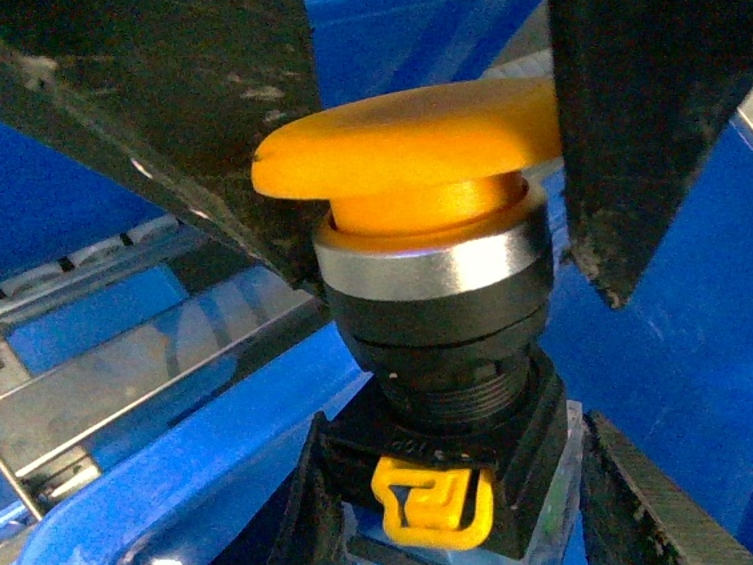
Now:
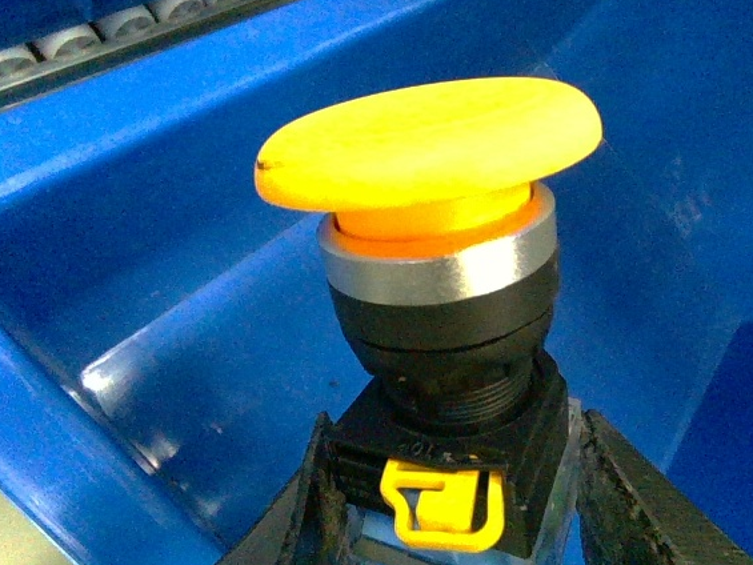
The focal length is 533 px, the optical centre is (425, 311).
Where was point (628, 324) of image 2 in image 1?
hidden
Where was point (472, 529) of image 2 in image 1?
moved
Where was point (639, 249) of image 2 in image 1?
[656, 401]
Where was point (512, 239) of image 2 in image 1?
moved
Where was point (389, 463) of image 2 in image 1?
moved
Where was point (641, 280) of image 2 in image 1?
[659, 432]
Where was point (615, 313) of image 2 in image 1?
hidden
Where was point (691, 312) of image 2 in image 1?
[708, 463]
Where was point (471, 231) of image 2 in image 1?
moved
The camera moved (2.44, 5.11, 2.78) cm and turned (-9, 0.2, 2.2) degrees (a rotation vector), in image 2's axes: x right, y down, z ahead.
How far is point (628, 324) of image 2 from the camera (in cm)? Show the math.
Same point in image 1: hidden, so can't triangulate
Depth: about 42.9 cm
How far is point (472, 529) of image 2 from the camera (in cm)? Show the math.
Same point in image 1: it moved, so can't triangulate
Depth: about 7.4 cm
